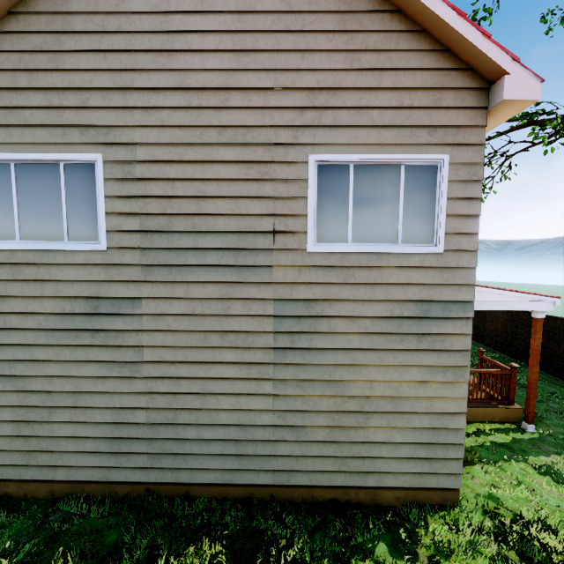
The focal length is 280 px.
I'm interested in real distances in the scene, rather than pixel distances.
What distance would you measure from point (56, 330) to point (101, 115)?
3.28 meters

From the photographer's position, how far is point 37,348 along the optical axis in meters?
4.39

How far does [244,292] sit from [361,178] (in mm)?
2412

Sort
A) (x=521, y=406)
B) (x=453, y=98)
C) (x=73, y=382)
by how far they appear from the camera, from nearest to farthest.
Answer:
(x=453, y=98)
(x=73, y=382)
(x=521, y=406)

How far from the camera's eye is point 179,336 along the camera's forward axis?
14.2 feet

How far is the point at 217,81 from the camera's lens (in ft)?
13.1

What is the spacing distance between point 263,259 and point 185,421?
2833 mm

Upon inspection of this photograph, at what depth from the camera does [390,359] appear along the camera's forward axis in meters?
4.31

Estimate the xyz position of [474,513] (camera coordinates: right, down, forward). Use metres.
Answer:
(3.03, 3.64, 4.43)

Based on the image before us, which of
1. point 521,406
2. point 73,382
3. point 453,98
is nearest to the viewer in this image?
point 453,98

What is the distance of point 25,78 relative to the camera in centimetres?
402

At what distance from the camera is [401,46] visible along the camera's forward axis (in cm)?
390

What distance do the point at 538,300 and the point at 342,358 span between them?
16.8 feet

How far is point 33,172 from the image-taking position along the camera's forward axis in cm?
420

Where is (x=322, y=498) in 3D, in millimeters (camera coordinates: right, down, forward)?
(662, 3494, 4555)

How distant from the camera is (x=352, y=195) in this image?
4.16 meters

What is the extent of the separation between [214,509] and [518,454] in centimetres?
606

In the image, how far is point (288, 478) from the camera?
4512mm

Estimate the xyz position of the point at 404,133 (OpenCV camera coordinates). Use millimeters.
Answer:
(1740, -2117, 4020)

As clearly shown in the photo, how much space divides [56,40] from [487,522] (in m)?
9.45

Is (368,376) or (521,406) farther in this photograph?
(521,406)

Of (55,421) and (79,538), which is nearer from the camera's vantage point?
(79,538)

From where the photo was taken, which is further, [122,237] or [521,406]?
[521,406]
